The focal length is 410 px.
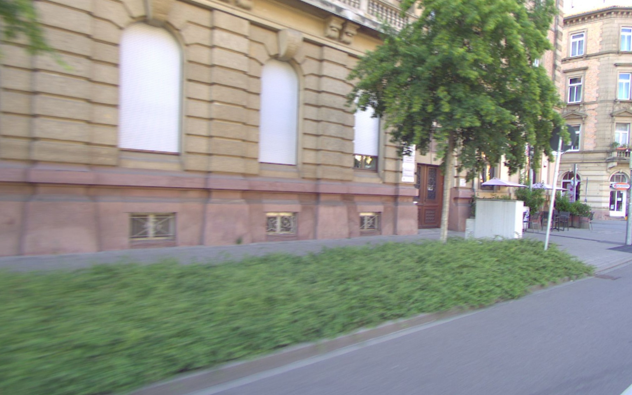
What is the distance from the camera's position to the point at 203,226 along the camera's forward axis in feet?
32.6

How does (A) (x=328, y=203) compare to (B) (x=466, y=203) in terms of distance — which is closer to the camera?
(A) (x=328, y=203)

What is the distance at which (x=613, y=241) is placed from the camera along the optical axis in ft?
46.0

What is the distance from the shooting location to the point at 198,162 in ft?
32.6

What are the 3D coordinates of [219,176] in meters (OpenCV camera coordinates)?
(-2.32, -0.48, 10.01)

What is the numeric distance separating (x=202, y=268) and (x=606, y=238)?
50.7 ft

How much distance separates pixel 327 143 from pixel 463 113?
512 cm

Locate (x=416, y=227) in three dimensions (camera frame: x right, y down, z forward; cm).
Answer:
(357, 104, 1434)

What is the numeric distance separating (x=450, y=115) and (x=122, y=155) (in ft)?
23.1

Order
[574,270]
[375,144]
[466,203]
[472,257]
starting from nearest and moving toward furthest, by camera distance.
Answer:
[472,257]
[574,270]
[375,144]
[466,203]

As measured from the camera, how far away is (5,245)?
7.80 metres

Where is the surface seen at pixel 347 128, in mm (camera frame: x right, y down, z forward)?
(972, -2051, 12638)

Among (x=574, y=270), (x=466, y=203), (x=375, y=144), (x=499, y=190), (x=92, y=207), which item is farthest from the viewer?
(x=499, y=190)

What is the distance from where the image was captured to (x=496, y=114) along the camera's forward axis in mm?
7936

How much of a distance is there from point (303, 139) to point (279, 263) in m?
5.64

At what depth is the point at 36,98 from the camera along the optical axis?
314 inches

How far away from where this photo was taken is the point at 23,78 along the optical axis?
800 cm

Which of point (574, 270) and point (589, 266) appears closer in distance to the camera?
point (574, 270)

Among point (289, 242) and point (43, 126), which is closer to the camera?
point (43, 126)

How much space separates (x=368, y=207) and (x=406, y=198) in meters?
1.89

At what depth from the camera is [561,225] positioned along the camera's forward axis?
20.1m

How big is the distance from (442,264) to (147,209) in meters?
6.43

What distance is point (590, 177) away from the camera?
97.7 ft
